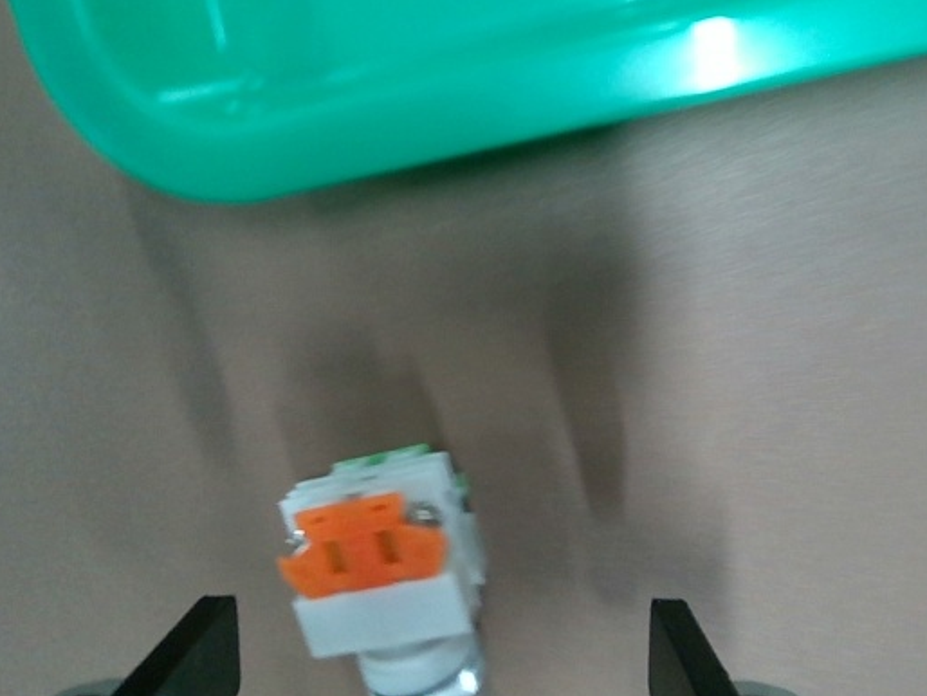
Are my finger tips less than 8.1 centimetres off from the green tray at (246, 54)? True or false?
false
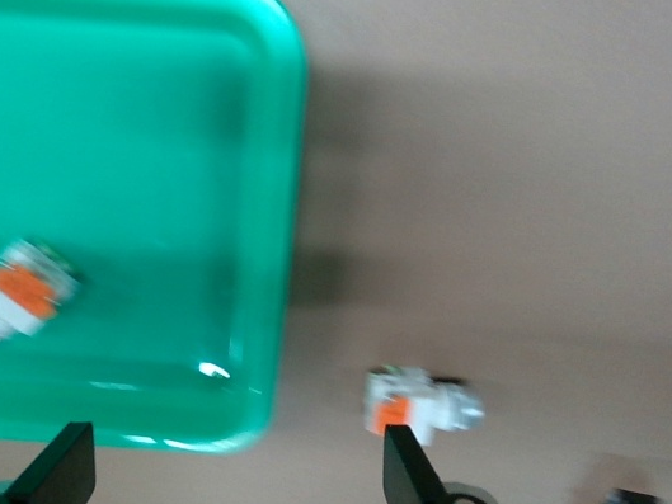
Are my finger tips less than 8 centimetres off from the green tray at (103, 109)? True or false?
false
